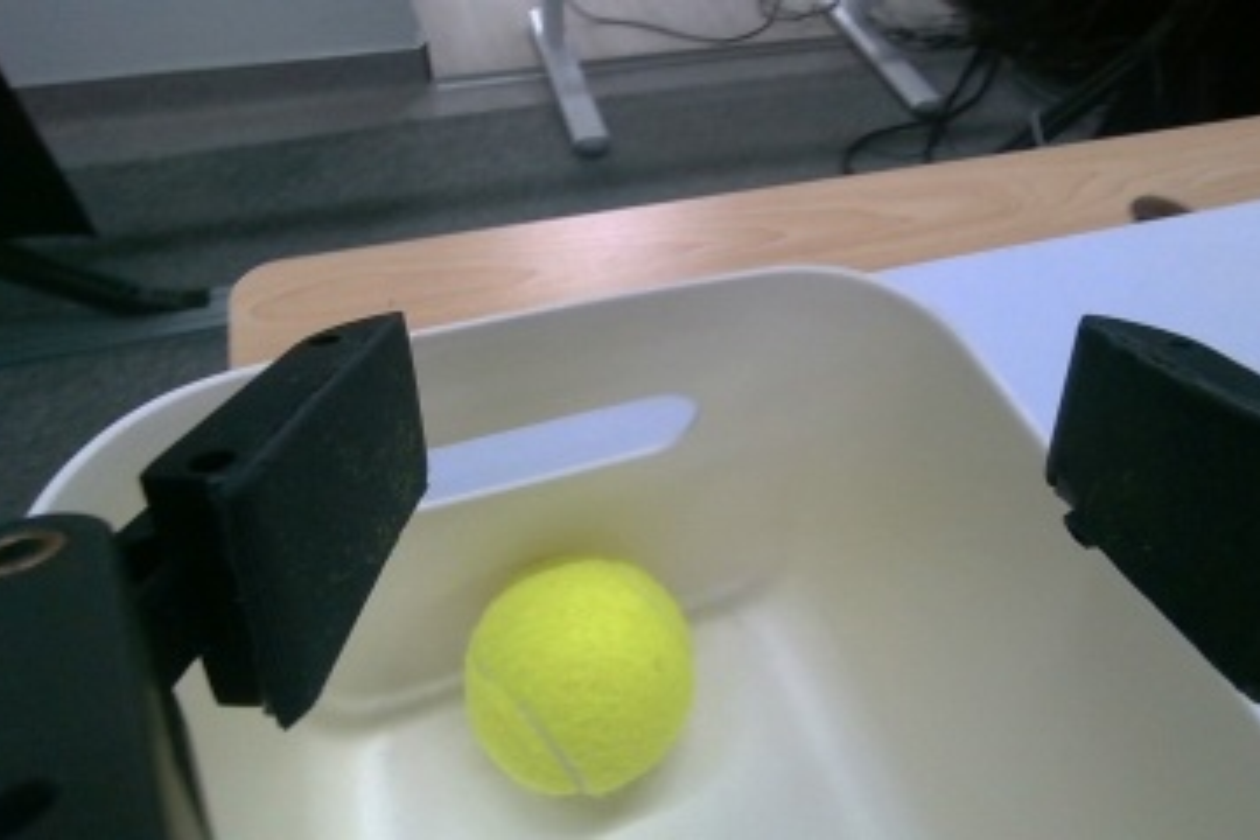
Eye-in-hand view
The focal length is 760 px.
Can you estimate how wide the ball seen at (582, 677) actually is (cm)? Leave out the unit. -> 6.7
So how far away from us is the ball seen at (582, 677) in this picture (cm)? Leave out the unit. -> 20.5
